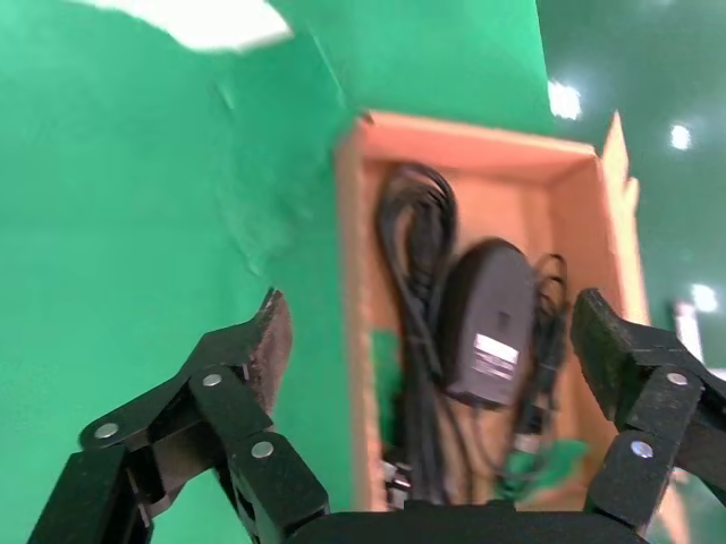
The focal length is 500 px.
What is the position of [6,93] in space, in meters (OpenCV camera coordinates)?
(-0.177, -0.089, 0.258)

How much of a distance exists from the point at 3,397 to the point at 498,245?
290 mm

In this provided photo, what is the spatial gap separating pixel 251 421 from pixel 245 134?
0.240 meters

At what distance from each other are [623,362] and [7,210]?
27.2cm

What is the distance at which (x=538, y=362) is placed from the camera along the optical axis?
35.3cm

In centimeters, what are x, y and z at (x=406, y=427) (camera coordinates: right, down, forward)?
(2.7, 9.7, 30.4)

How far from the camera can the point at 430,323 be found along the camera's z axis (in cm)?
32.1

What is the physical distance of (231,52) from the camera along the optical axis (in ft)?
1.015

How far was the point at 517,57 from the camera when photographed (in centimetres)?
40.4

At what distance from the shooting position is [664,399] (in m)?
0.091

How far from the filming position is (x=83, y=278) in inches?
9.95

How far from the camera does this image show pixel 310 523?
0.225 feet

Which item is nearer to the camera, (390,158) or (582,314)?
(582,314)

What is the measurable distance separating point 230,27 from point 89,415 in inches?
9.21

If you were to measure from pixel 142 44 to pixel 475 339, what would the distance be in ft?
0.873

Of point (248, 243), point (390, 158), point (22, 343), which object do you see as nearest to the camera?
point (22, 343)

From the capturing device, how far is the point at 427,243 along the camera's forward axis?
1.088 feet

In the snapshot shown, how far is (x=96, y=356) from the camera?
0.813ft

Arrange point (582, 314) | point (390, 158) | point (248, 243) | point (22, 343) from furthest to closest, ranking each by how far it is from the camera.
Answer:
1. point (390, 158)
2. point (248, 243)
3. point (22, 343)
4. point (582, 314)

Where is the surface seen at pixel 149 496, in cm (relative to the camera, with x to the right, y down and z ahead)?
(-4.1, 4.4, 9.8)

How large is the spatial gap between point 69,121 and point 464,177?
0.248 m

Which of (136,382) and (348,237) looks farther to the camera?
(348,237)

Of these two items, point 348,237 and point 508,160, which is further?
point 508,160
